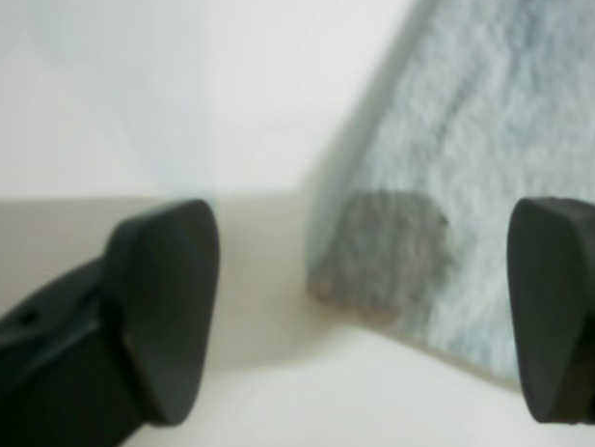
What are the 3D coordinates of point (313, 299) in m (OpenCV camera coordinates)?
(0.005, 0.020, 0.136)

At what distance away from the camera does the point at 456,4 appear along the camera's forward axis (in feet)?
0.407

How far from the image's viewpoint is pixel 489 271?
0.137 metres

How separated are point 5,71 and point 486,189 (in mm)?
111

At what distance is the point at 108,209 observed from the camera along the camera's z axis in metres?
0.127

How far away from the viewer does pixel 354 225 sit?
0.436 feet

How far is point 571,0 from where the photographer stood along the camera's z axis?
0.129 meters

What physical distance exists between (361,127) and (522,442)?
110 mm

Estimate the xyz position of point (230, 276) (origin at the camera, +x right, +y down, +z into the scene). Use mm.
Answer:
(-16, 13, 133)

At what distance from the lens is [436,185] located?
0.433ft

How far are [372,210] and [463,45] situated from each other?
1.80 inches

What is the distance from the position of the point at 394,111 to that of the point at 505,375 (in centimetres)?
8.3

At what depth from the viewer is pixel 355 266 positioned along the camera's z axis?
13.5 cm

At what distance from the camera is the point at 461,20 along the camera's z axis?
0.125 meters

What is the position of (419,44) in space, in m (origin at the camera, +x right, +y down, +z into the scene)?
(0.029, -0.042, 0.125)

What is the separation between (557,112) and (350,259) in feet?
0.223

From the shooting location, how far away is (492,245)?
5.36 inches
